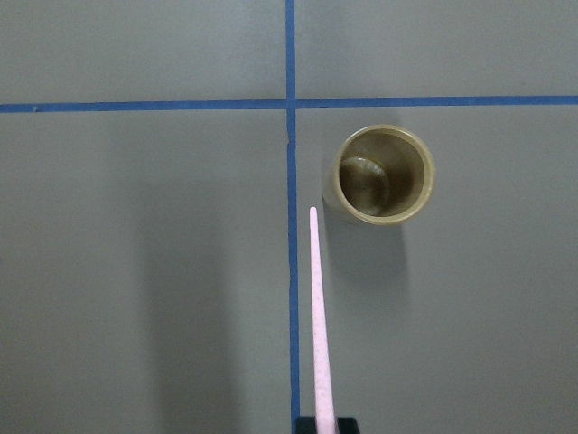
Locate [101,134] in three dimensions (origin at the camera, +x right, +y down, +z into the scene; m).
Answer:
(-0.211, -0.091, 0.468)

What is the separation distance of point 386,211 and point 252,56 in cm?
22.8

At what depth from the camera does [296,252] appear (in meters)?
0.47

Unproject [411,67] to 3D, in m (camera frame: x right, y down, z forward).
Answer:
(0.137, -0.167, 0.470)

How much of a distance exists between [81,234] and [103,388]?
17.2 centimetres

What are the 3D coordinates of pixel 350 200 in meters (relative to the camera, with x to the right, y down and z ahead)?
(0.068, -0.017, 0.465)

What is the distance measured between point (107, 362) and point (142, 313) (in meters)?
0.07

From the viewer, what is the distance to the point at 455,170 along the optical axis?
1.533 feet

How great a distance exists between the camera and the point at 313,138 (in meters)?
0.47

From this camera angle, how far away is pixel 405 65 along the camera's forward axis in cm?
47.0

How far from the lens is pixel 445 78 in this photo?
470 mm

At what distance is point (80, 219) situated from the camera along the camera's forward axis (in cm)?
46.6

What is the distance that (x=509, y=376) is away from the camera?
46.1cm

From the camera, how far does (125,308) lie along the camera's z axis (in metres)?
0.46

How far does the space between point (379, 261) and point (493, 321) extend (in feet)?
0.47

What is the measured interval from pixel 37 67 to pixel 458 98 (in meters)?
0.48

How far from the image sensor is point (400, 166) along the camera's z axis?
410mm

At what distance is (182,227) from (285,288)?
0.439ft
